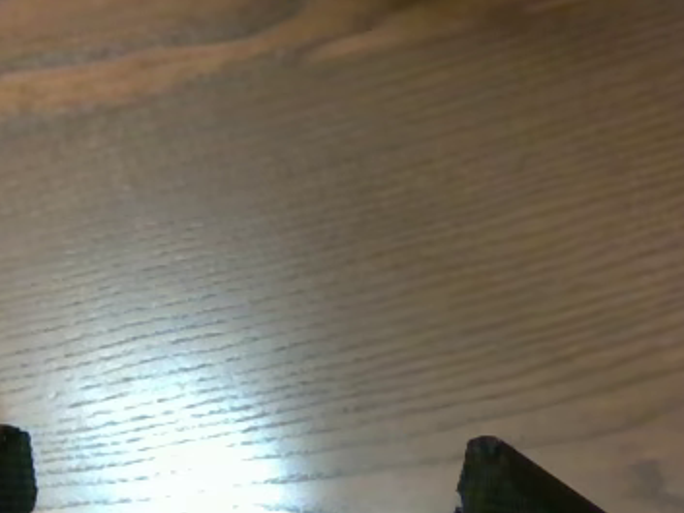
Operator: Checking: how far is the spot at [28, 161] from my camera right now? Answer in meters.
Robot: about 0.218 m
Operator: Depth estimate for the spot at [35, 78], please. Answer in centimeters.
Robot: about 21.3 cm
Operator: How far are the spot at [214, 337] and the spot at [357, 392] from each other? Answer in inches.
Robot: about 2.4 in
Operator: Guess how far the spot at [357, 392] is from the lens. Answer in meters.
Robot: about 0.252 m
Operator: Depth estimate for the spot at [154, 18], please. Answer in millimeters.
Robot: about 214 mm
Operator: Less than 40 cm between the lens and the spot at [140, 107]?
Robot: yep
